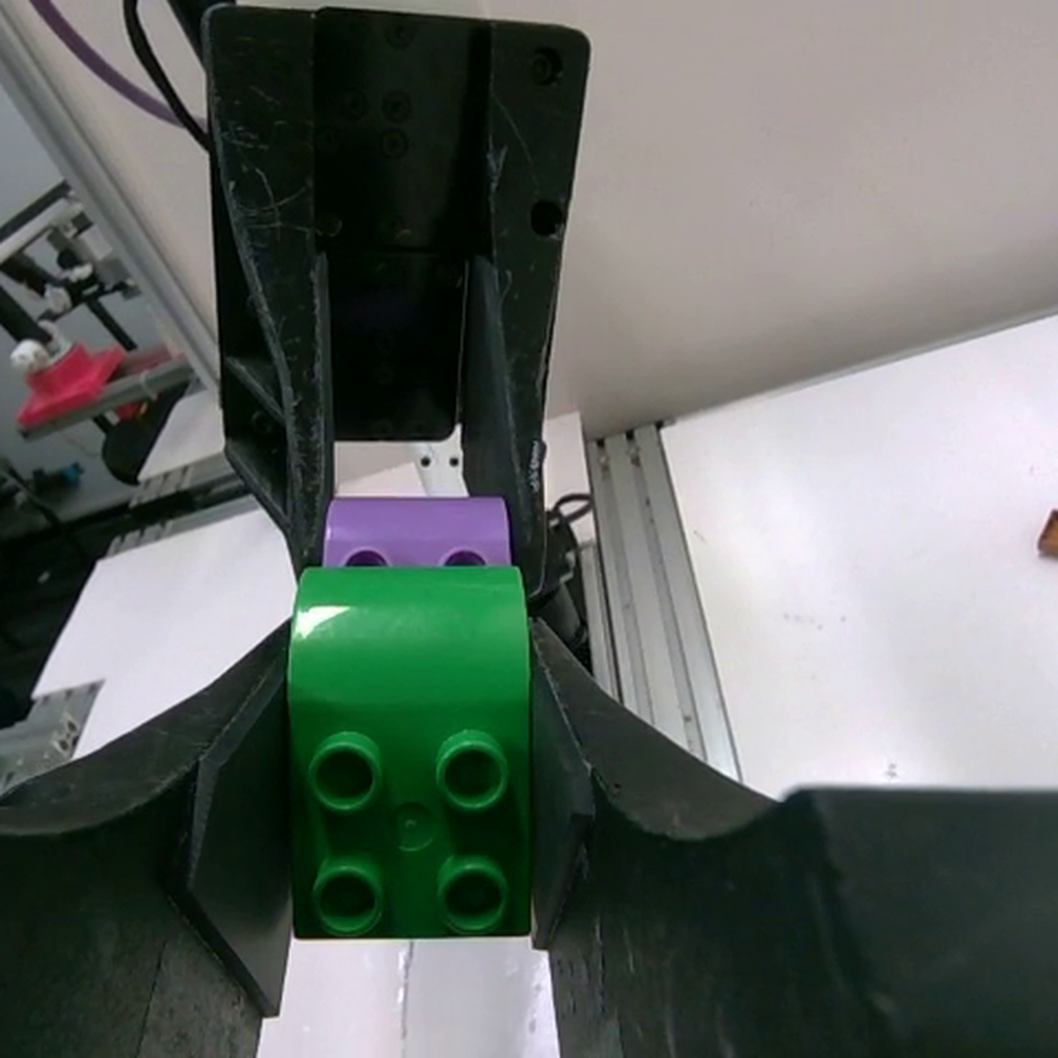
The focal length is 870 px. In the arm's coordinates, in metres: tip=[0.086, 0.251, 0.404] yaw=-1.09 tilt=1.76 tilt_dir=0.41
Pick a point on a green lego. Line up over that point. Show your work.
Green lego: pixel (411, 660)
Going straight down, the gripper lands at: (417, 633)
Gap right in the picture: about 0.008 m
Gap up in the picture: about -0.027 m
Picture right, in the arm's axes = (cos(yaw), sin(yaw)) = (cos(-1.09), sin(-1.09)) = (0.462, -0.887)
Picture up, in the arm's axes = (-sin(yaw), cos(yaw)) = (0.887, 0.462)
Move = gap right * picture right + gap up * picture up = 0.008 * (0.462, -0.887) + (-0.027) * (0.887, 0.462) = (-0.020, -0.020) m
Target = tip + move = (0.086, 0.251) + (-0.020, -0.020) = (0.066, 0.231) m
Length of the move = sqrt((-0.020)^2 + (-0.020)^2) = 0.028 m
Lined up before moving (within 0.02 m)? 0.028 >= 0.02, so no
